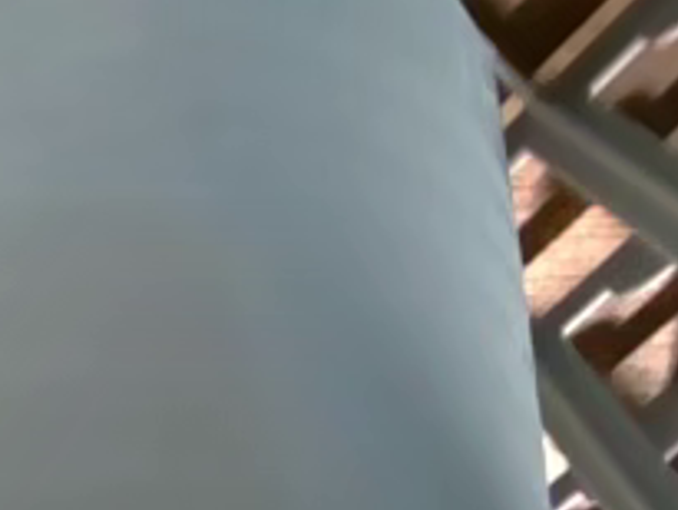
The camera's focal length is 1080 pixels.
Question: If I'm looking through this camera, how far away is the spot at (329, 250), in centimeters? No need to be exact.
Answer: around 7cm

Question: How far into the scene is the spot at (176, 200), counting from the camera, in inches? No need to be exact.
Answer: around 3in

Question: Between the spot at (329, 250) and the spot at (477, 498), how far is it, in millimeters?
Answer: around 19mm

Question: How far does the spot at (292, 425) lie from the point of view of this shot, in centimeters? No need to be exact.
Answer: around 7cm

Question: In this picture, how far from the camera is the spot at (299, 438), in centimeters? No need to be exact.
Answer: around 7cm

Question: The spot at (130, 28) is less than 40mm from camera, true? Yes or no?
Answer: no

